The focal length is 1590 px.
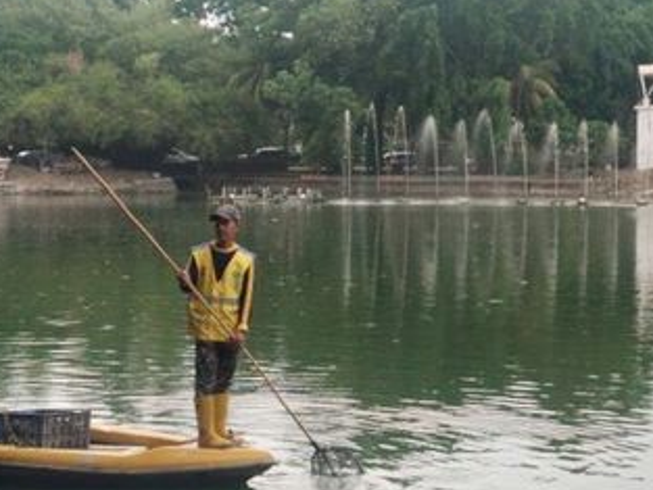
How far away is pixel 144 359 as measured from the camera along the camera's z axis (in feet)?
64.2

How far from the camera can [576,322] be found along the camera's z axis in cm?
2371

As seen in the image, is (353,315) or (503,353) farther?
(353,315)

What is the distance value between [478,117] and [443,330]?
2067 inches

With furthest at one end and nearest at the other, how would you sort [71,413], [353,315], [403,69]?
[403,69]
[353,315]
[71,413]

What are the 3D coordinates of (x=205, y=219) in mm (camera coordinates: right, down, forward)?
(-3972, -826, 52727)

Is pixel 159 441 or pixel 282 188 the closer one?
pixel 159 441

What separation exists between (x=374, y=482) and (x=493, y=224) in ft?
126

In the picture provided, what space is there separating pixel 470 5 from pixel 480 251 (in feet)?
124

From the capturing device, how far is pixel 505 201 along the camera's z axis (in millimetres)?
68473

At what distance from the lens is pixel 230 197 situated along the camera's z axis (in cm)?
7271

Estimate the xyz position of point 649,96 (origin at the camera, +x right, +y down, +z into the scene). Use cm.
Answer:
(1575, -723, 7648)

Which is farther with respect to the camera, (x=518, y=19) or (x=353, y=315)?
(x=518, y=19)

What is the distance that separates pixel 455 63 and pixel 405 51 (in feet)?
10.7

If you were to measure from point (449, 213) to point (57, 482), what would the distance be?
46276mm

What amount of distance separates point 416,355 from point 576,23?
59581 mm

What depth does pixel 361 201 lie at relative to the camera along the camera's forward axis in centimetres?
6995

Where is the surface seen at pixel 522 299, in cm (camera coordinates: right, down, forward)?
(336, 93, 2708)

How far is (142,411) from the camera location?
15904 mm

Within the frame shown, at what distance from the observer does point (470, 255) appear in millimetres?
36886

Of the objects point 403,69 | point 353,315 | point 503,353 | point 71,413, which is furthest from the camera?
point 403,69

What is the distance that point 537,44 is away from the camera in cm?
7887

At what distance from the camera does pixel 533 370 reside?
741 inches
